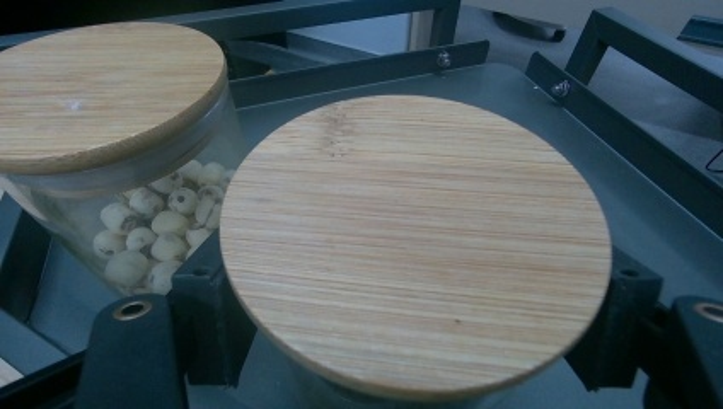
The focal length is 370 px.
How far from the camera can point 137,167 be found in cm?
8.3

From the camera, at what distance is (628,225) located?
163mm

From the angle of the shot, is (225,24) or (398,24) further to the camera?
(398,24)

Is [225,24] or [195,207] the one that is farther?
[225,24]

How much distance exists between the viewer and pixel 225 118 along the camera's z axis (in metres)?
0.099

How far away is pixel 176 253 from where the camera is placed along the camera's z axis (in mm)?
107

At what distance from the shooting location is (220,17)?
0.197 metres

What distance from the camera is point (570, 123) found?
0.701 ft

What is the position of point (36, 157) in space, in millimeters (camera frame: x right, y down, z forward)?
(-64, -9, 73)

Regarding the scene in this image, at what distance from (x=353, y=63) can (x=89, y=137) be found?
184 mm

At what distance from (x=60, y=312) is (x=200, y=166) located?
3.78 inches

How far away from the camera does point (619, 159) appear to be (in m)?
0.193

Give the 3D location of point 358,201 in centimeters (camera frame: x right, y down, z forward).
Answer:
(0.0, 0.0, 6.2)

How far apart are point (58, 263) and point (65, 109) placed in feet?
0.323

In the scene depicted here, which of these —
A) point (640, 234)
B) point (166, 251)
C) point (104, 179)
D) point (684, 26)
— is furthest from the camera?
point (684, 26)

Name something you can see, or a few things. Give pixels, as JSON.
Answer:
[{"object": "wooden-lidded jar", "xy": [415, 244]}]

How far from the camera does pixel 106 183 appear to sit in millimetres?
83

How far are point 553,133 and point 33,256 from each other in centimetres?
25.1
